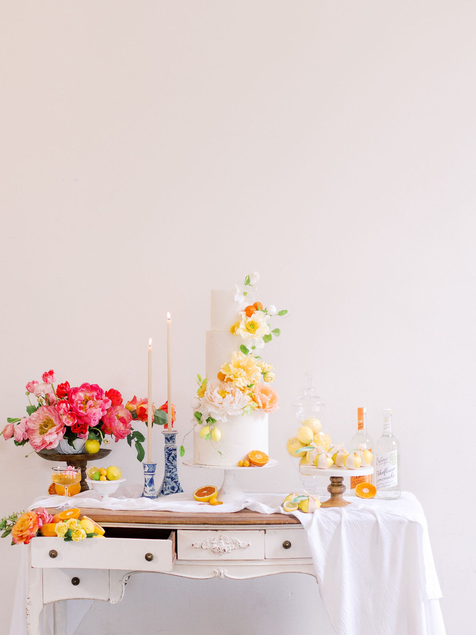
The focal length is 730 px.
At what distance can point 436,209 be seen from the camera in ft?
8.61

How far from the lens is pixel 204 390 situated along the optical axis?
218 cm

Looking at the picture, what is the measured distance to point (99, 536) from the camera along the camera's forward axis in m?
2.04

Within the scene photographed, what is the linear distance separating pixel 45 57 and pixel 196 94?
0.55 meters

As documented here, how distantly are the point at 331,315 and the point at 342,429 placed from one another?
1.32 ft

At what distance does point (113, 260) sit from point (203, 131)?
555 millimetres

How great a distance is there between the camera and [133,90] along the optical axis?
2.64m

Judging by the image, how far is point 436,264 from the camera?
2.61 meters

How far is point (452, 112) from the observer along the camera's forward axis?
265cm

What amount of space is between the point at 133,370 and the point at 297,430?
24.3 inches

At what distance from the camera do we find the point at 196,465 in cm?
217

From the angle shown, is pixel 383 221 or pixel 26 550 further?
pixel 383 221

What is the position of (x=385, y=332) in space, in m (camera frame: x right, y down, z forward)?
(0.52, 0.05, 2.59)

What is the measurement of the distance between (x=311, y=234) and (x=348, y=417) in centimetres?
66

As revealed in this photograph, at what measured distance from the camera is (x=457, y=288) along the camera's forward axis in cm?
261

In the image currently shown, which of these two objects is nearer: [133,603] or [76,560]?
[76,560]

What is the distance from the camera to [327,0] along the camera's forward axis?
267 cm

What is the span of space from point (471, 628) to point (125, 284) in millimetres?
1724

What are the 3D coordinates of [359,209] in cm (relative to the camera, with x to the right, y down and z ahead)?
(43, -38, 262)

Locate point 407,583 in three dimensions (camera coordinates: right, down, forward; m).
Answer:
(0.48, 0.76, 2.04)
